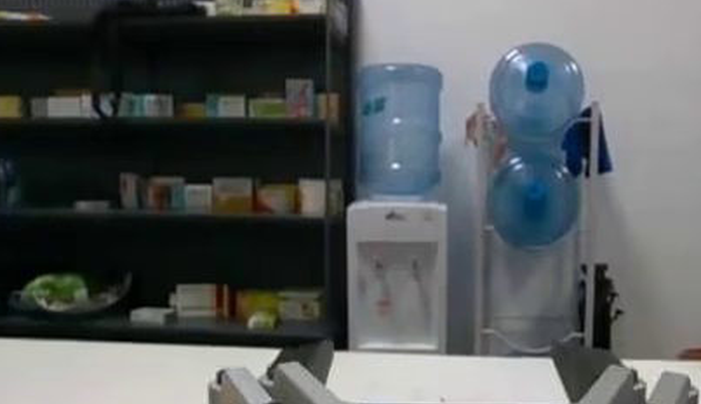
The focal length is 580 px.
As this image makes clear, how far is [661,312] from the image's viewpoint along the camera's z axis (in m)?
1.875

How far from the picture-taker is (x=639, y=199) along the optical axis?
73.51 inches

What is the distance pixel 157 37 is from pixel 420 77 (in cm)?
93.7

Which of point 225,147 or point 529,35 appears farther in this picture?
point 225,147

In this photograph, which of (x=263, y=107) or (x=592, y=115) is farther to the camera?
(x=263, y=107)

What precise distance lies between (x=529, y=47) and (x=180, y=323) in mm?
1428

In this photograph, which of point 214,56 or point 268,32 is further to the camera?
point 214,56

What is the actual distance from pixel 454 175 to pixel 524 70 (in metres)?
0.562

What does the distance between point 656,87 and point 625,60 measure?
0.461ft

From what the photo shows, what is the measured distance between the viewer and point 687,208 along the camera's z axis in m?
1.835

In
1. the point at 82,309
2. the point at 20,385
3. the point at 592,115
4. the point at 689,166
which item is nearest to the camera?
the point at 20,385

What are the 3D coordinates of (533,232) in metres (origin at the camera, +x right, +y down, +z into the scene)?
(0.508, 0.084, 1.550)

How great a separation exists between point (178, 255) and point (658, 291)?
172.3 centimetres

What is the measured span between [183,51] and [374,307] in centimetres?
116.0

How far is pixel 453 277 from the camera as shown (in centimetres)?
200.8

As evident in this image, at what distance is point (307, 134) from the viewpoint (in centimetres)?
209.0

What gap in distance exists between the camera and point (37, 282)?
207.0 centimetres

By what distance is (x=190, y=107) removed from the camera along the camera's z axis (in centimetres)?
209.8

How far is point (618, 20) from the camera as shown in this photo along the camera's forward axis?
1838mm

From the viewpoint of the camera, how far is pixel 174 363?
0.707 m

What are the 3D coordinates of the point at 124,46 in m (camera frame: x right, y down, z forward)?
(-0.782, -0.543, 2.131)

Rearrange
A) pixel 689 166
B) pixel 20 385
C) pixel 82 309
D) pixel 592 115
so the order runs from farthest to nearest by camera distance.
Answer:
pixel 82 309 → pixel 689 166 → pixel 592 115 → pixel 20 385

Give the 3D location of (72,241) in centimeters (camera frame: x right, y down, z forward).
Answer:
(-103.0, 14.8, 227.3)
